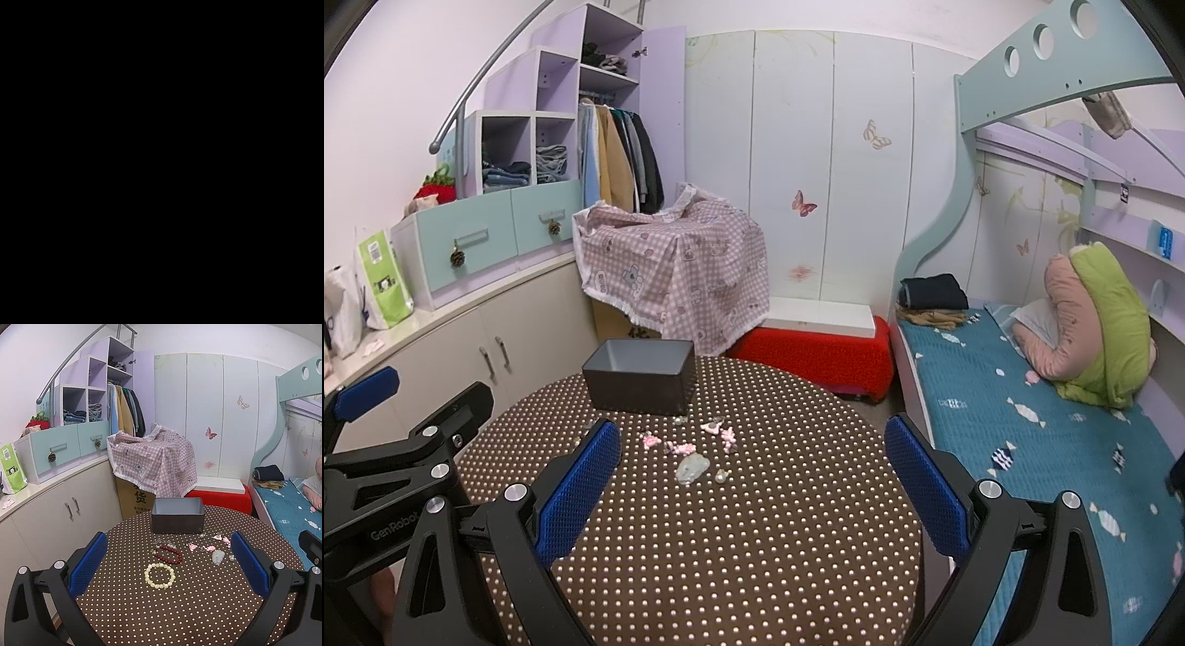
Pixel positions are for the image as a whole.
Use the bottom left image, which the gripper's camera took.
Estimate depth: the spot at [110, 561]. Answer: about 0.327 m
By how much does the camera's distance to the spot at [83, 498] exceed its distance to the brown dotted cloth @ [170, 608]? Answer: about 0.697 m
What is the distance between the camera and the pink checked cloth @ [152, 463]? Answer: about 1.018 m
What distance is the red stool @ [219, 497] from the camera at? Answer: about 1.411 m
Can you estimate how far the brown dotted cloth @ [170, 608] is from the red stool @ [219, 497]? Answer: about 1.324 m
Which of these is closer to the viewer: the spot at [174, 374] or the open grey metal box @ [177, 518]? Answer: the open grey metal box @ [177, 518]
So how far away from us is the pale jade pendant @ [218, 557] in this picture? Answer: about 0.312 m
